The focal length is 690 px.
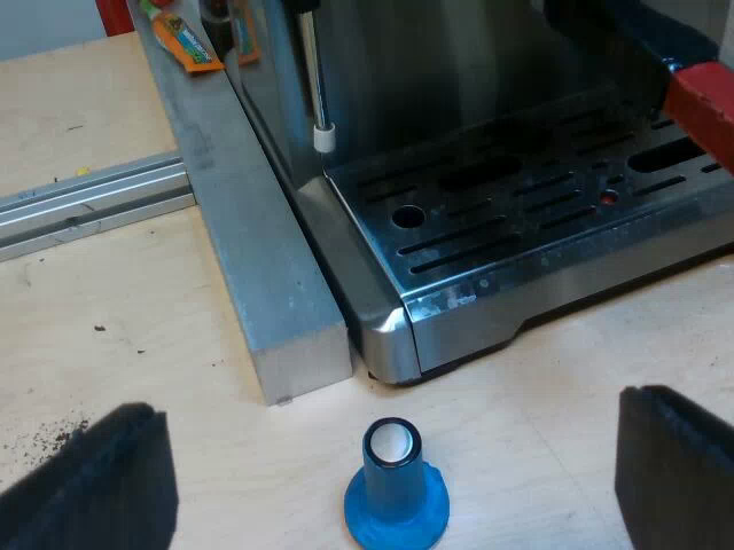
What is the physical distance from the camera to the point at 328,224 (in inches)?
15.86

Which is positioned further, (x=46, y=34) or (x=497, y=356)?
(x=46, y=34)

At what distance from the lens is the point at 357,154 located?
428mm

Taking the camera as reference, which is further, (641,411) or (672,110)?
(672,110)

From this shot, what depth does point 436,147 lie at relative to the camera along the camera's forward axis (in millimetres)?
440

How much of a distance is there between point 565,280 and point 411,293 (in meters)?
0.087

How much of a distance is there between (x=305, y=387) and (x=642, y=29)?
0.239 meters

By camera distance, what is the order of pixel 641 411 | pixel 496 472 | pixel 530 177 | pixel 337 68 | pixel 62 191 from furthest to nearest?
pixel 62 191
pixel 530 177
pixel 337 68
pixel 496 472
pixel 641 411

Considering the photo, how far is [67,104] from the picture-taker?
0.597m

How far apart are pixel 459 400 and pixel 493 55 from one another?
207mm

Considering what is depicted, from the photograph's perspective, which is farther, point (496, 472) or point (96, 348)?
point (96, 348)

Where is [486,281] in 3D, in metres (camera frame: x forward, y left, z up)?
(0.365, -0.058, 0.006)

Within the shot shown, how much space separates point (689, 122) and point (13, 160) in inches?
19.71

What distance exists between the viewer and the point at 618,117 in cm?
45.1

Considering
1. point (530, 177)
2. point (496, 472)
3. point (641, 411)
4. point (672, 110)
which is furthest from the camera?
point (530, 177)

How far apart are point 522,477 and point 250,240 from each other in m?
0.197

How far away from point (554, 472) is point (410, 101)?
0.227 m

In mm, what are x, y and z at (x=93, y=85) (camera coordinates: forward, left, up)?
(615, 248, 182)

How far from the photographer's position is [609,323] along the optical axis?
0.409 metres

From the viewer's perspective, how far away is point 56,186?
0.478 metres

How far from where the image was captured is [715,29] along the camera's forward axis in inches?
18.61

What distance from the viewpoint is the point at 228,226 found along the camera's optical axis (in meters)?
0.409

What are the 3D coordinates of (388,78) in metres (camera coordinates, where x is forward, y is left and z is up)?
(0.401, -0.007, 0.123)
